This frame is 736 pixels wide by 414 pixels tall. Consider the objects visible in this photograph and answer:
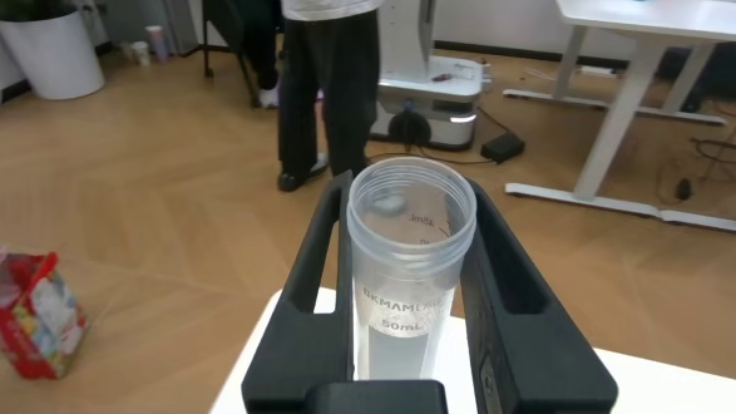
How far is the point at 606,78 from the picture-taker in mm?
2620

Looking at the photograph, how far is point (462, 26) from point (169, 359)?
2810 millimetres

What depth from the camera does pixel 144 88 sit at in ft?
7.70

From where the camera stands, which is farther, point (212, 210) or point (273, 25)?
point (273, 25)

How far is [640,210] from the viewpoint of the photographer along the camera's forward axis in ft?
5.18

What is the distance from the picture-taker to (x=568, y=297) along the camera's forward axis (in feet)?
4.19

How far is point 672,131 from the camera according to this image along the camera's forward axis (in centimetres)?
210.7

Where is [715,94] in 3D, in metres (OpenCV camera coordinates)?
(2.128, -0.688, 2.451)

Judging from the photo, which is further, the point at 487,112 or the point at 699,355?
the point at 487,112

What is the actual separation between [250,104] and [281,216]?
37.60 inches

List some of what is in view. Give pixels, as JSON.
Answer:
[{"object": "clear tube", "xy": [410, 275]}]

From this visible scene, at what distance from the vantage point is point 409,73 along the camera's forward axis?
1.79 metres

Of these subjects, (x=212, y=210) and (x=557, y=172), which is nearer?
(x=212, y=210)

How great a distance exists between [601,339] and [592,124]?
1.37 metres

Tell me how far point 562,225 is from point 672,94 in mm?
1318

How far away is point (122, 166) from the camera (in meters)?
1.76

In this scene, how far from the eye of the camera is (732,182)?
177.4 cm

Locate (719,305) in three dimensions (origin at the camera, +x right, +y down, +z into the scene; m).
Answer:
(1.107, 0.310, 1.265)
